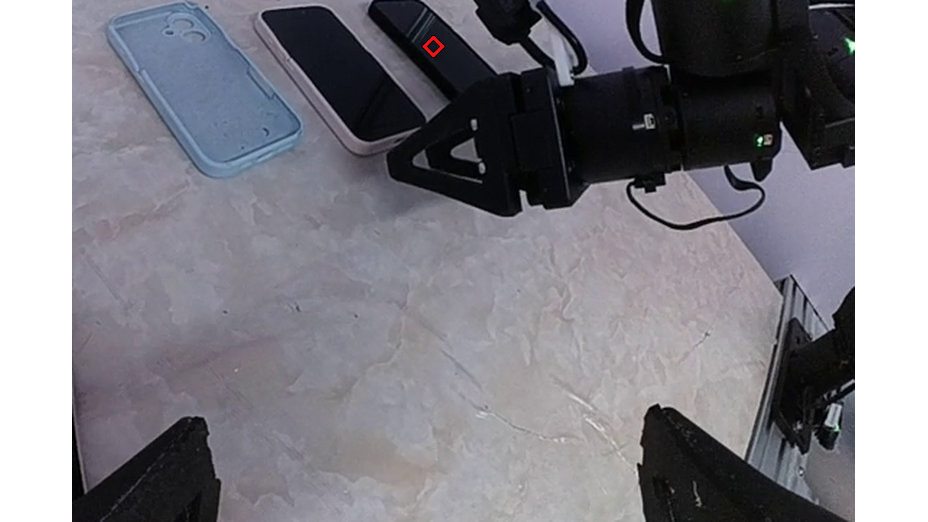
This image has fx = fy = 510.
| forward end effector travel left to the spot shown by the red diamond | 402 millimetres. |
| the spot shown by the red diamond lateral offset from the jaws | Right 13 millimetres. |
